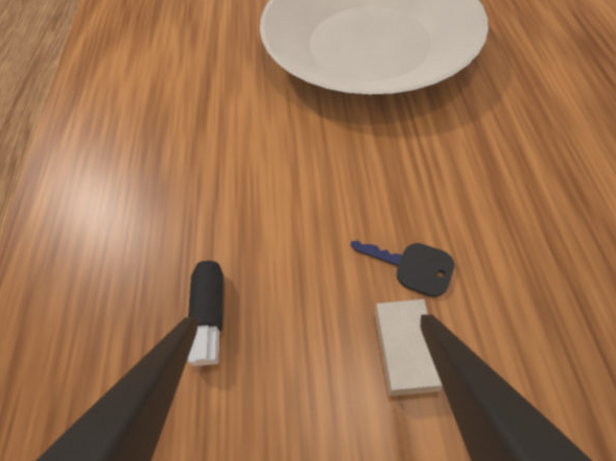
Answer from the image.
1. Along the approach vector, what's the offset from the TCP to the block at (405,348)? Tell me briefly.
Something like 3.9 centimetres.
2. The plug at (207,312) — how far ahead of the fingertips along the approach axis? Tell me briefly.
Close to 5.4 centimetres.
3. Figure out whether pixel (540,228) lies left or right of the hand. Answer in a sentence.
That's right.
4. Is the key at (416,266) less than 20 centimetres from the gripper's fingertips?
yes
